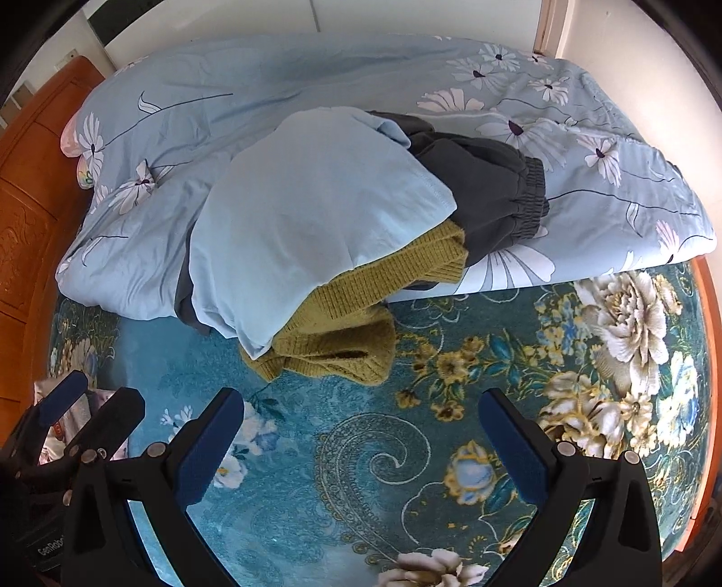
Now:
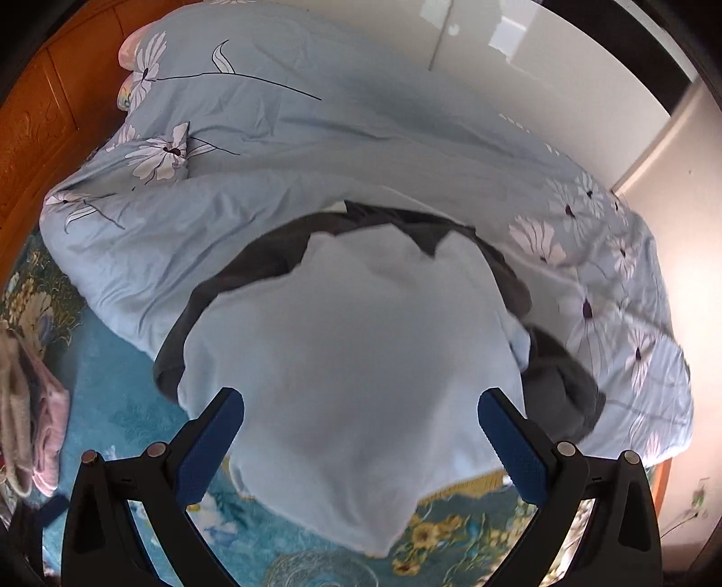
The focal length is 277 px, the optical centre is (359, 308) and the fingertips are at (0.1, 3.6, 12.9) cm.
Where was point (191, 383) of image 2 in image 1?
[199, 285]
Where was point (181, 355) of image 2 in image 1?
[189, 279]
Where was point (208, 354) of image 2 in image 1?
[201, 253]
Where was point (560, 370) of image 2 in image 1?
[458, 142]
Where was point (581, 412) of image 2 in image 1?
[509, 169]
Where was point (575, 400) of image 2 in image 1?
[491, 160]
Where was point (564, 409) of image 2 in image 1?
[482, 167]
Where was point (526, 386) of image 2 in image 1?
[421, 159]
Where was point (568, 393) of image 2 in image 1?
[478, 156]
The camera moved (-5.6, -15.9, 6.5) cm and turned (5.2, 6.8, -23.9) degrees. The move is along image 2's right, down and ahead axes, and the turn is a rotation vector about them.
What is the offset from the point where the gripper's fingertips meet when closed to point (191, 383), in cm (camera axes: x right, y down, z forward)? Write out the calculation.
Match in image 1: (199, 285)
Lens distortion: too large to triangulate
Depth ≈ 20.8 cm
Right of the camera ≈ -15.0 cm
Down from the camera ≈ 6.7 cm
Offset = (right, down, depth) − fingertips = (-15.0, 6.7, 20.8) − (0.1, 3.6, 12.9) = (-15.1, 3.1, 7.9) cm
Would the fingertips close on that exact spot? no
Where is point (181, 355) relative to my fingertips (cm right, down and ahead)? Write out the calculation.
Match in image 1: (189, 279)
Lens distortion: too large to triangulate
Depth ≈ 23.8 cm
Right of the camera ≈ -18.2 cm
Down from the camera ≈ 4.8 cm
Offset = (right, down, depth) − fingertips = (-18.2, 4.8, 23.8) − (0.1, 3.6, 12.9) = (-18.3, 1.2, 10.9) cm
Would the fingertips close on that exact spot? no
